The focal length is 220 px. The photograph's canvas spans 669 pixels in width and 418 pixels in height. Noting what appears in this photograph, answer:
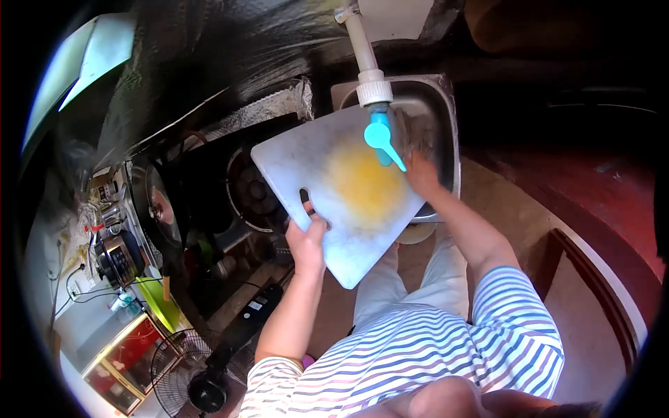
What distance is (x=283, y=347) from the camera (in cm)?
29.9

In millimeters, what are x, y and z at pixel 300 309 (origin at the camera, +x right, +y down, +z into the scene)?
(-74, 164, 318)

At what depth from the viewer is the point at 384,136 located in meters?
0.223

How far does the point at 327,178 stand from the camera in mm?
381

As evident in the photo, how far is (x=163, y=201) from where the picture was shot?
0.550 metres

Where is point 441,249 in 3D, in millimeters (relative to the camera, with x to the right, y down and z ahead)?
(325, 133, 662)

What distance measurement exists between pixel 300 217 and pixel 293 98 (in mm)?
324

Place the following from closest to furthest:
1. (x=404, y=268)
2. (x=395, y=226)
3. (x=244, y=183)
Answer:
(x=395, y=226)
(x=244, y=183)
(x=404, y=268)

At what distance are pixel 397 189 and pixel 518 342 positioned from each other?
0.390m

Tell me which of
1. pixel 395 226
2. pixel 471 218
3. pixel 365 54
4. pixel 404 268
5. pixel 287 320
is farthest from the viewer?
pixel 404 268

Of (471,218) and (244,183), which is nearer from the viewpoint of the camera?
(471,218)

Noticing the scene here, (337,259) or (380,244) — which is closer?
(337,259)

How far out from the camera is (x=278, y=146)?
13.24 inches

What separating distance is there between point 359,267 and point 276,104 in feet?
1.469

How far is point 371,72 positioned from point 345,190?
0.219m

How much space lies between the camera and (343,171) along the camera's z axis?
1.317 feet

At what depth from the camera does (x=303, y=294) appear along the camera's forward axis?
319 millimetres

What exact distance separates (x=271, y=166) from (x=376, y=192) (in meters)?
0.214

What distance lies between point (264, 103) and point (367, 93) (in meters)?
0.389

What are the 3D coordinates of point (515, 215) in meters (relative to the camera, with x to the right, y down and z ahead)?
(0.944, 0.032, 0.908)

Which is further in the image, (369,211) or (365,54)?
(369,211)

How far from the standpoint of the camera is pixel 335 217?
0.373 meters

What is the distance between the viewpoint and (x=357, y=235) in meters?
0.393
